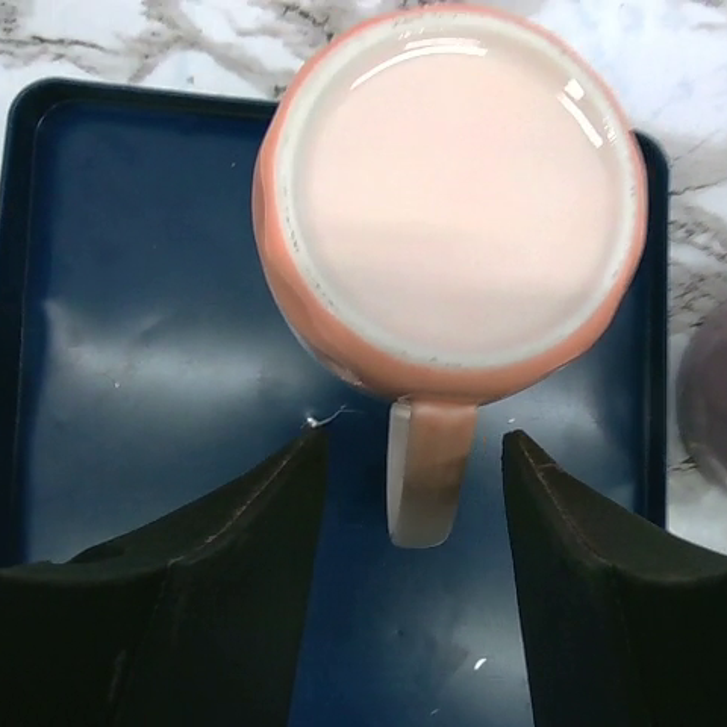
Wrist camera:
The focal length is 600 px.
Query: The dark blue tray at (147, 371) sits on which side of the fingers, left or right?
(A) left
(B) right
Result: (A)
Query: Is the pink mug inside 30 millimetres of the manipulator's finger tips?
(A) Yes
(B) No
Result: (B)
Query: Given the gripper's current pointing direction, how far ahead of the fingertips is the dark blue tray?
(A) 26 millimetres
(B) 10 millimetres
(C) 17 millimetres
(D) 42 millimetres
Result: (D)
